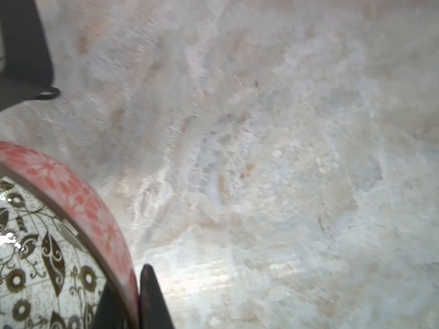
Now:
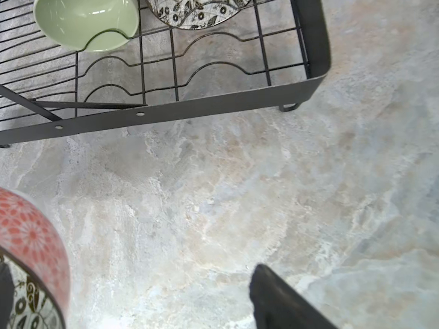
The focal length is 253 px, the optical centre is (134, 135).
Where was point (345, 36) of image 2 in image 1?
out of view
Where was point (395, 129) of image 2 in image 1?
[161, 95]
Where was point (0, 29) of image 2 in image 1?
out of view
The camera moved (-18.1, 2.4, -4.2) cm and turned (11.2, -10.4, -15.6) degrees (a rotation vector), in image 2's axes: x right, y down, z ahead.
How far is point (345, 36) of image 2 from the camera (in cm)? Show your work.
Match in image 1: out of view, so can't triangulate
Depth by eye ~ 26.0 cm
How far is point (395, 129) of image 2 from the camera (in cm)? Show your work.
Match in image 1: (161, 95)
Lens distortion: small
Without the rotation = (161, 95) rotated by (-11.2, 10.4, 15.6) degrees = (211, 159)
Parallax in x = 211 - 395 = -184 px
Pixels from centre = 211 - 134 = 77 px
Depth = (focal length * move right - pixels from centre * move ahead) / parallax = (253 * (-18.1) - 77 * (-4.2)) / (-184) = (-4579.3 - (-323.4)) / (-184) = -4255.9 / (-184) = 23.1 cm
